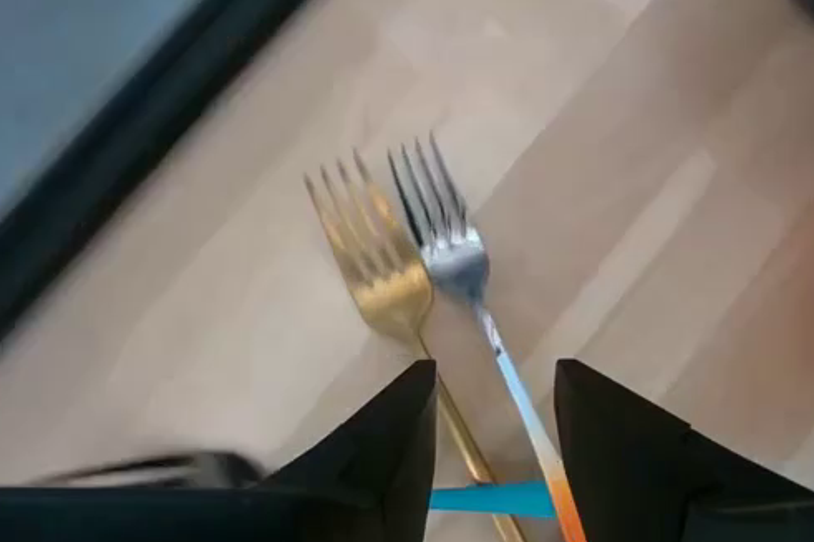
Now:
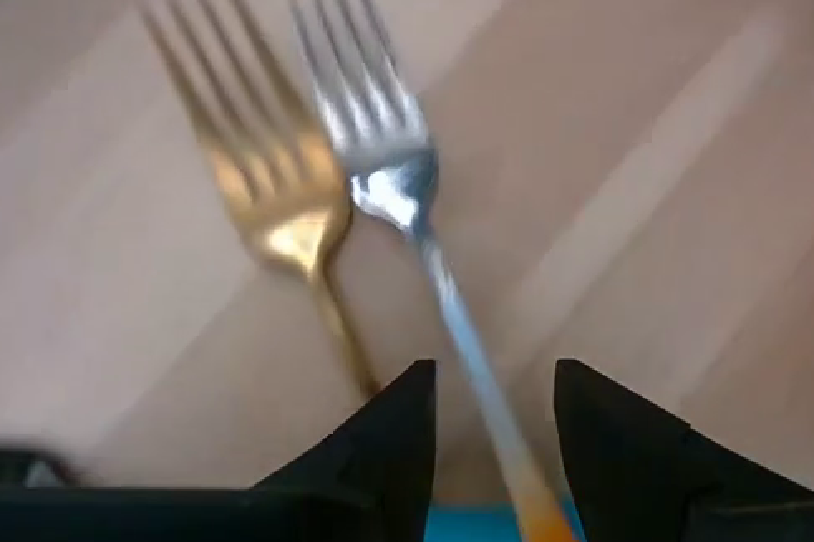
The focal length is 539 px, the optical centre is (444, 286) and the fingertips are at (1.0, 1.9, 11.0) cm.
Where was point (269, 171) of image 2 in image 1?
[379, 270]
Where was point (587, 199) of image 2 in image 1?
[588, 279]
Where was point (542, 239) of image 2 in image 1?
[559, 307]
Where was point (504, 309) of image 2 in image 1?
[535, 355]
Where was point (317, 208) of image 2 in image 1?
[411, 291]
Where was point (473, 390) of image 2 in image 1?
[518, 410]
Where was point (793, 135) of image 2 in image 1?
[725, 229]
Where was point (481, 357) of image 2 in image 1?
[520, 386]
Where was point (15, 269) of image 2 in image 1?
[209, 337]
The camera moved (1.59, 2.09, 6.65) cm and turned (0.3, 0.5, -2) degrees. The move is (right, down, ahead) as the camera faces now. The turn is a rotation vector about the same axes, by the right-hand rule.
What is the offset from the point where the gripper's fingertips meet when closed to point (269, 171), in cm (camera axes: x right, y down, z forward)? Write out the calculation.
Same point in image 1: (379, 270)
Lens distortion: small
Corrected for the turn = (379, 270) rotated by (-0.3, -0.5, 2) degrees = (375, 270)
Parallax in x = 375 - 269 = 106 px
Pixels from centre = 375 - 444 = -69 px
Depth = (focal length * move right - pixels from centre * move ahead) / parallax = (539 * 1.59 - (-69) * 6.65) / 106 = (857.01 - (-458.85)) / 106 = 1315.86 / 106 = 12.4 cm
Right of the camera = (x - centre x) * depth / focal length = (269 - 444) * 12.4 / 539 = -4.0 cm
Down from the camera = (y - centre y) * depth / focal length = (171 - 286) * 12.4 / 539 = -2.6 cm
Offset = (right, down, depth) - fingertips = (-4.0, -2.6, 12.4) - (1.0, 1.9, 11.0) = (-5.0, -4.5, 1.4) cm
Is that point where the fingertips would close? no
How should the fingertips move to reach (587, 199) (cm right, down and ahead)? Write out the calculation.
Same point in image 1: (588, 279)
Lens distortion: small
Corrected for the turn = (588, 279) rotated by (-0.3, -0.5, 2) degrees = (583, 287)
Parallax in y = 287 - 199 = 88 px
Pixels from centre = 287 - 286 = 1 px
Depth = (focal length * move down - pixels from centre * move ahead) / parallax = (539 * 2.09 - 1 * 6.65) / 88 = (1126.51 - 6.65) / 88 = 1119.86 / 88 = 12.7 cm
Right of the camera = (x - centre x) * depth / focal length = (587 - 444) * 12.7 / 539 = 3.4 cm
Down from the camera = (y - centre y) * depth / focal length = (199 - 286) * 12.7 / 539 = -2.0 cm
Offset = (right, down, depth) - fingertips = (3.4, -2.0, 12.7) - (1.0, 1.9, 11.0) = (2.4, -3.9, 1.7) cm
Is that point where the fingertips would close? no
